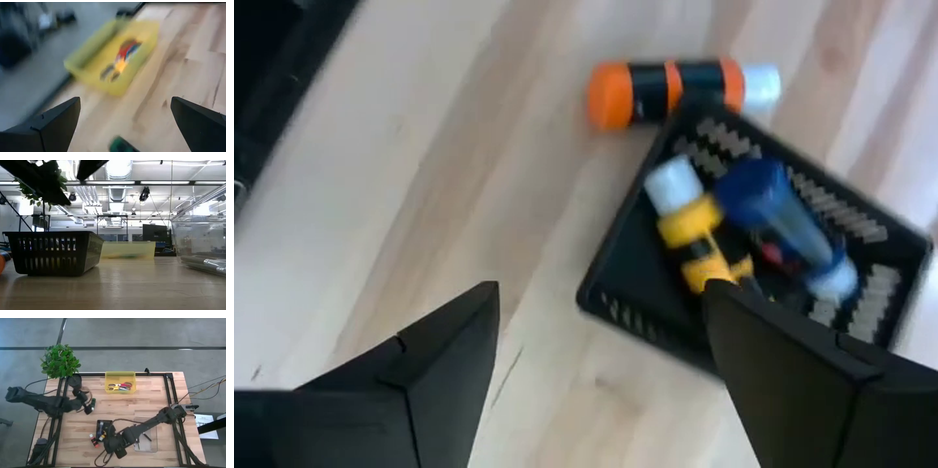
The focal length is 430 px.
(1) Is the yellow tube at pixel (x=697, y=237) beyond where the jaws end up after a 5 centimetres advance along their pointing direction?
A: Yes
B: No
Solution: A
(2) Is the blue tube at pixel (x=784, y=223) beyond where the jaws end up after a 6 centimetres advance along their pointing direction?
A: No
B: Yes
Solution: B
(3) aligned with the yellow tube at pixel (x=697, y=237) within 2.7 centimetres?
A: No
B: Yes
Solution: A
